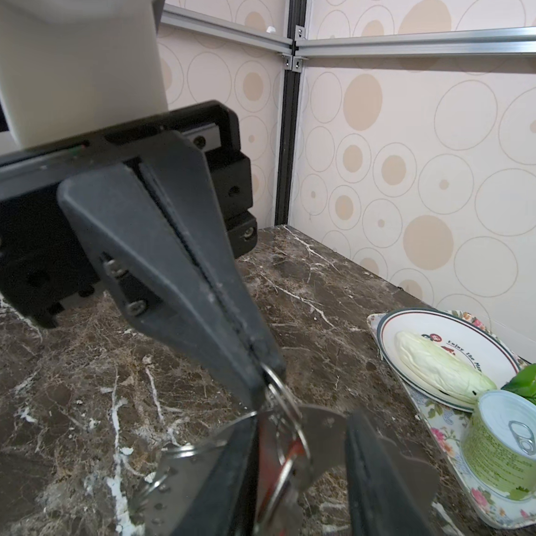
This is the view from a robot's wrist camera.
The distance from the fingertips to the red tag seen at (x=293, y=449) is 0.7 cm.
